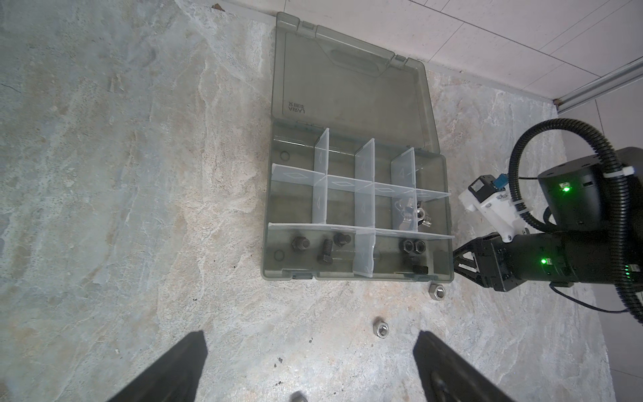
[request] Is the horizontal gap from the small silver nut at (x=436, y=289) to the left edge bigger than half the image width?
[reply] Yes.
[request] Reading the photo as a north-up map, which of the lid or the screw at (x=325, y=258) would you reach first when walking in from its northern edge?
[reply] The lid.
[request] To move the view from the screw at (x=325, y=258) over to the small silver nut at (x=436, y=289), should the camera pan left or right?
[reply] Right.
